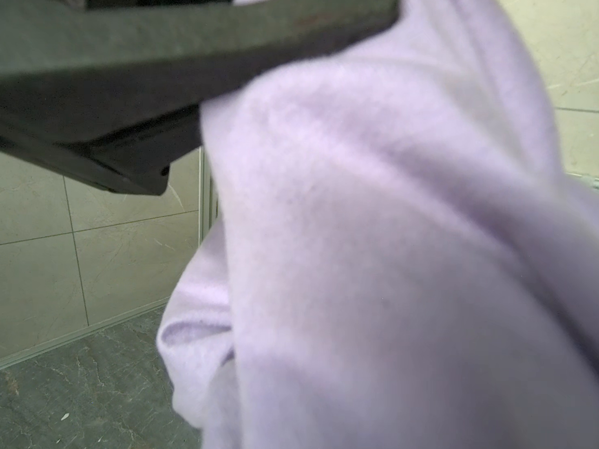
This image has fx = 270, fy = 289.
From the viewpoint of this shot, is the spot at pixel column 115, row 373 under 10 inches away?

no

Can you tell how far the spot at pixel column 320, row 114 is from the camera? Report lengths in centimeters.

4.9 centimeters

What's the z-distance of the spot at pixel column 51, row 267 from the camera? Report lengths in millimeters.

520 millimeters

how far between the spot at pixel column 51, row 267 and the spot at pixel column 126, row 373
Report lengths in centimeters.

24.8 centimeters

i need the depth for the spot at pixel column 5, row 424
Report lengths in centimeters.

38.1 centimeters

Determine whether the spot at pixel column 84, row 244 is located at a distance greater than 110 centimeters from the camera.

no

